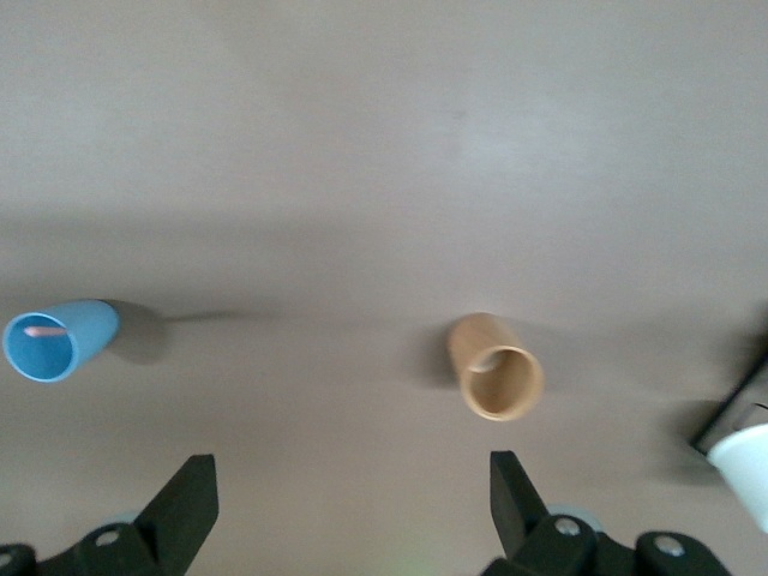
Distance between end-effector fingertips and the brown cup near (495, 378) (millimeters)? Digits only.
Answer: 426
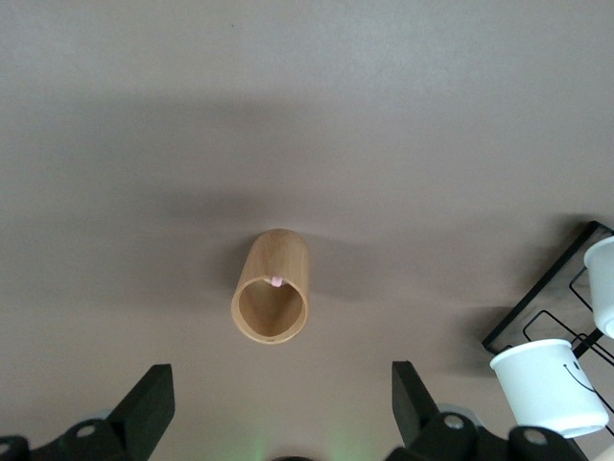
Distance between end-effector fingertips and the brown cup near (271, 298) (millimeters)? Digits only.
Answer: 303
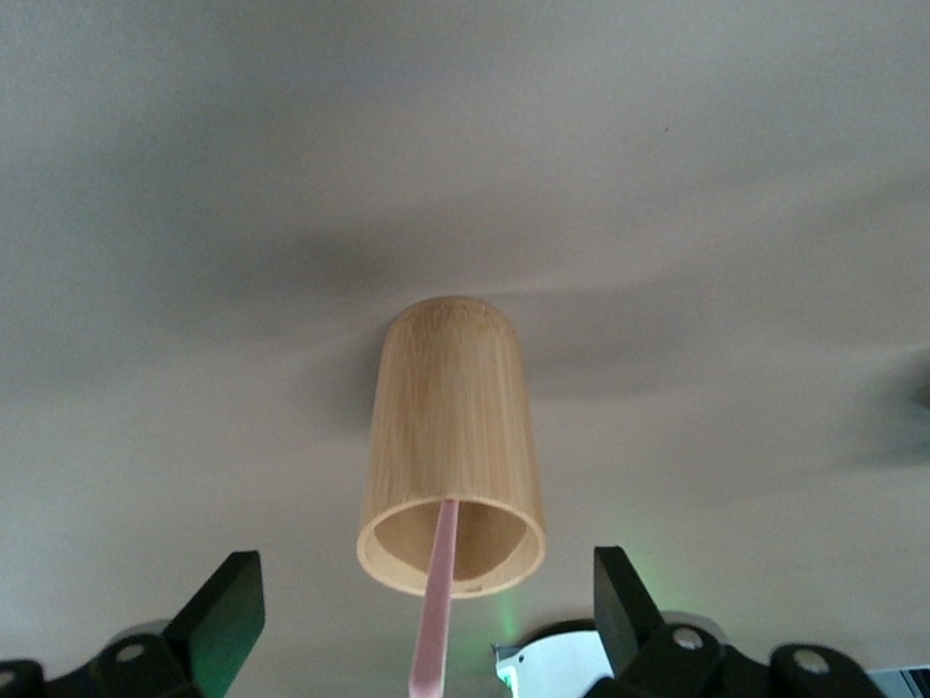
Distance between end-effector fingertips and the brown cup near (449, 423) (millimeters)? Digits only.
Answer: 78
